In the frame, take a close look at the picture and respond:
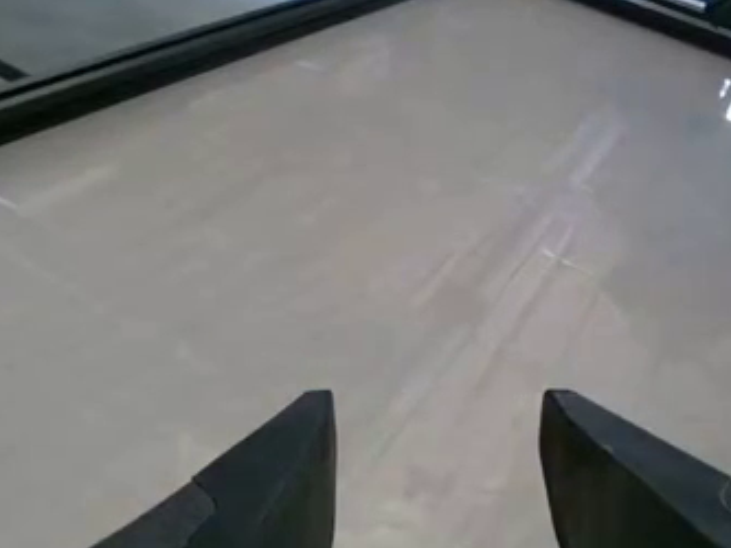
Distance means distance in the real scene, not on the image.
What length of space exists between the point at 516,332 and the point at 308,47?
283 millimetres

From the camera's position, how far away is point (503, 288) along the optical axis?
320 millimetres

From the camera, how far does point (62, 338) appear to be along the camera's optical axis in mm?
246

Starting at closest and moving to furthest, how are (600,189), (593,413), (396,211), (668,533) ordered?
(668,533), (593,413), (396,211), (600,189)

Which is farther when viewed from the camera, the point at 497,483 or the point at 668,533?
the point at 497,483

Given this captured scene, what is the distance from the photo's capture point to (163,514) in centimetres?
6.7

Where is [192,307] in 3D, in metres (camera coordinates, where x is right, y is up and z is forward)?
(-0.066, -0.013, 0.271)

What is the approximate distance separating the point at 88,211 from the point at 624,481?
0.904 ft

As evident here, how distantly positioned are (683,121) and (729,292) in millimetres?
211

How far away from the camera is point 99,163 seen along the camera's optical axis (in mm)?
334

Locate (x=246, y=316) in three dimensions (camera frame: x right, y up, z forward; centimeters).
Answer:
(-4.6, -1.7, 27.4)

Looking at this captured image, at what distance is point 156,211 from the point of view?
31.4 cm

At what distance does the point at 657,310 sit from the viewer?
1.084ft

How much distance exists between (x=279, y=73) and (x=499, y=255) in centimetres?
19.9

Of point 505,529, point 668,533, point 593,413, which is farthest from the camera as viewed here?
point 505,529

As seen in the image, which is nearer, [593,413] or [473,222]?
[593,413]

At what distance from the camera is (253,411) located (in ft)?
0.78

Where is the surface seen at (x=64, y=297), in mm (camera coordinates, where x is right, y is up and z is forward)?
(-111, -9, 263)

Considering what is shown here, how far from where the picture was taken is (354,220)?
0.34 metres

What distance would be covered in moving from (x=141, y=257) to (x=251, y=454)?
22.3cm

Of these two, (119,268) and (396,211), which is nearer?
(119,268)

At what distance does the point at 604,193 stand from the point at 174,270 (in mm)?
251

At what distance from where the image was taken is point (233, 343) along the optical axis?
0.26m
